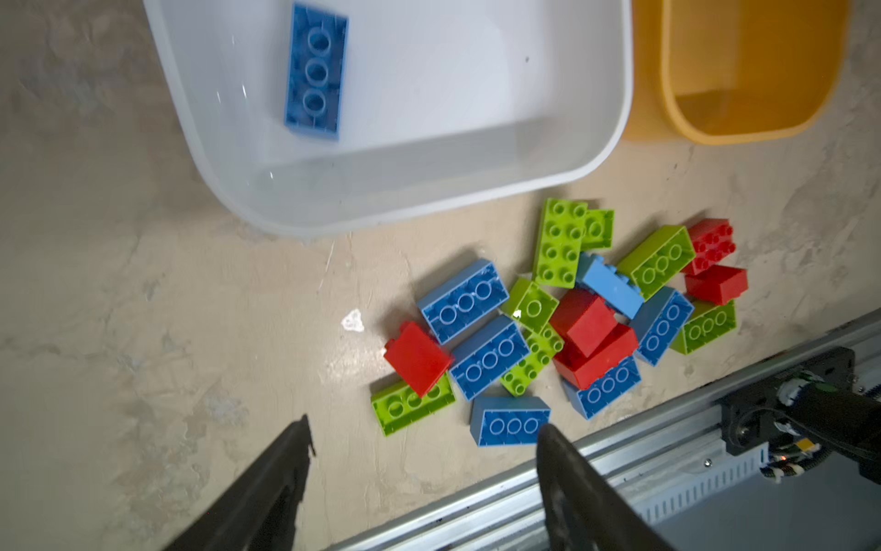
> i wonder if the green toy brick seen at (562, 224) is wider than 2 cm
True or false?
true
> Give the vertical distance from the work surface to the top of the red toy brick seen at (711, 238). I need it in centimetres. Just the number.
2.3
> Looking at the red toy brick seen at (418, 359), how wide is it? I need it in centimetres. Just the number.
4.0
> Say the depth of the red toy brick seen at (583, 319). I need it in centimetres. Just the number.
24.8
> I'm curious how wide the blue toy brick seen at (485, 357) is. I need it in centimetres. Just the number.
3.8
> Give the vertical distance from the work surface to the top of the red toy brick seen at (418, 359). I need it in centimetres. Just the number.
4.5
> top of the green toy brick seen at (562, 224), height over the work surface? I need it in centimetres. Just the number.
2.8
